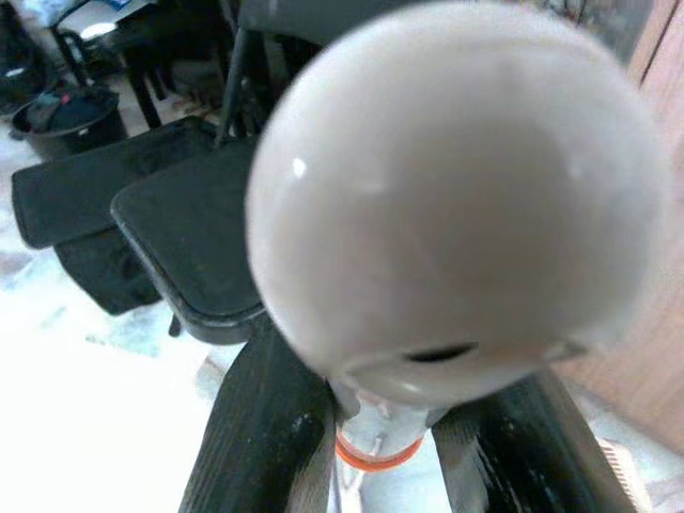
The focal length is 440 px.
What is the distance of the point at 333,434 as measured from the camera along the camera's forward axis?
0.07 m

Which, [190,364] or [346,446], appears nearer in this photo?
[346,446]

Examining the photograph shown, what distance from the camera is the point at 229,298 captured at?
517 millimetres

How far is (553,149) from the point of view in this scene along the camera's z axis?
6.3cm

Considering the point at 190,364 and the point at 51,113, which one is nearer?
the point at 190,364

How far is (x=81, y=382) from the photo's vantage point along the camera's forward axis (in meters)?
0.90

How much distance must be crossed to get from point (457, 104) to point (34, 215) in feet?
3.55

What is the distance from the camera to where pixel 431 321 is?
65 millimetres

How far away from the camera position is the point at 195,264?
56.3 centimetres

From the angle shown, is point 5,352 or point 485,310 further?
point 5,352

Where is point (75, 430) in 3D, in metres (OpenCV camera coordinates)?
(-0.525, 0.333, 0.831)

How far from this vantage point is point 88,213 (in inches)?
35.50

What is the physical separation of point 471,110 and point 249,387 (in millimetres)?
52

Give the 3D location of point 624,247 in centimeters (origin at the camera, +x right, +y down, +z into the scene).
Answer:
(4.2, -0.2, 6.6)

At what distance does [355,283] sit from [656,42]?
518mm

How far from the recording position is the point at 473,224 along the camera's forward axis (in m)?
0.06

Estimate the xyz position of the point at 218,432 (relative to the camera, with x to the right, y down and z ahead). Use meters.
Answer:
(-0.018, 0.024, 0.060)

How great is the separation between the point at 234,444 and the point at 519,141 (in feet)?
0.19

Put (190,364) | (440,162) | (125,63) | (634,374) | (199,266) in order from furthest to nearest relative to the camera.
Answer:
(125,63) → (190,364) → (634,374) → (199,266) → (440,162)

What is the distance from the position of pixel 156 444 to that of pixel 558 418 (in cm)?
89.7

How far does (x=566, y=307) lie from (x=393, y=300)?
0.03 metres

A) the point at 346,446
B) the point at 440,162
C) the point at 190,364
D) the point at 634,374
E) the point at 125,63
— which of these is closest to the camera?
the point at 440,162

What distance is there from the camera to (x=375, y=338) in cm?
6.7
